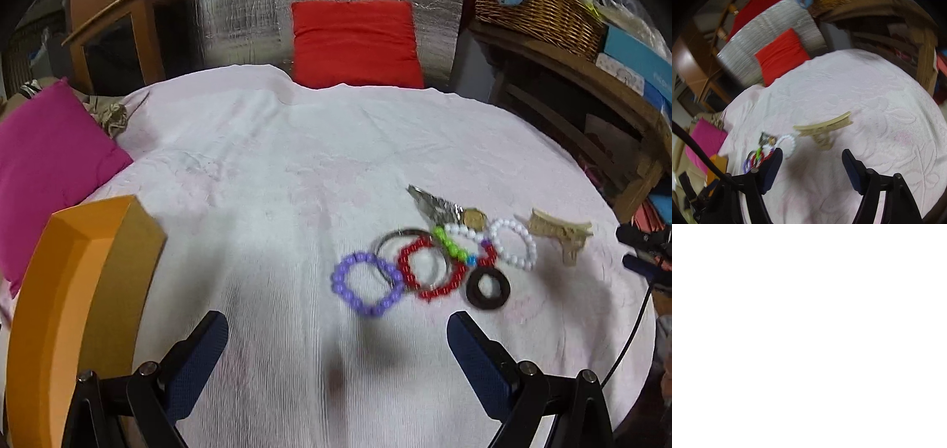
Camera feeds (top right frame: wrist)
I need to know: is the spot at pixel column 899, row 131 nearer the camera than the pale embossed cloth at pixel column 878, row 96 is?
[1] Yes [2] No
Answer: 1
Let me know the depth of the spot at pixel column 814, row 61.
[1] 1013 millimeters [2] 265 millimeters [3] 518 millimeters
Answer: 3
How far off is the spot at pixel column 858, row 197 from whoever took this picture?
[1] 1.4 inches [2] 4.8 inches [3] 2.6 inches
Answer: 2
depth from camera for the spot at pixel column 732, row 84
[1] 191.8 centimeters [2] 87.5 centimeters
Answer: 2
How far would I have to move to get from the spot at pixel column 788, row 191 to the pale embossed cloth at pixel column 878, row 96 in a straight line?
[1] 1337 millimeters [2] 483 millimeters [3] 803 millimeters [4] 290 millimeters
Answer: 4
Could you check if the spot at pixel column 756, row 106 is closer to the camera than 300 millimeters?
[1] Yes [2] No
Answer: 2
